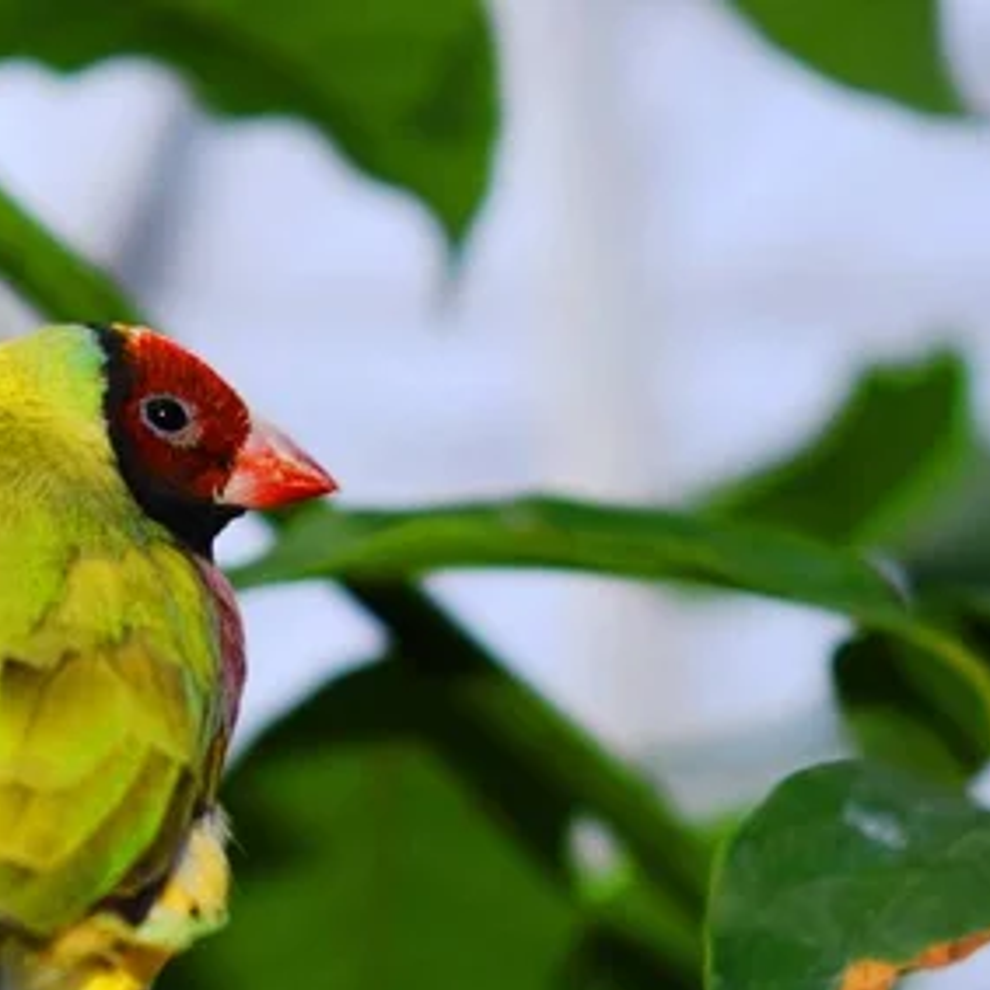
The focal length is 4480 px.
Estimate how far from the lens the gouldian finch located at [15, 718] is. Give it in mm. 431 mm
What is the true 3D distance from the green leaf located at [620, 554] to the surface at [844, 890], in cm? 9.1 cm
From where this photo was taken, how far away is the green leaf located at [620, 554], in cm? 56.4 cm
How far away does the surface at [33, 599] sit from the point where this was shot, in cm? 44.8 cm
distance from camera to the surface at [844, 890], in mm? 483 mm
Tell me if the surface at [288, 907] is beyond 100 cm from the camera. No
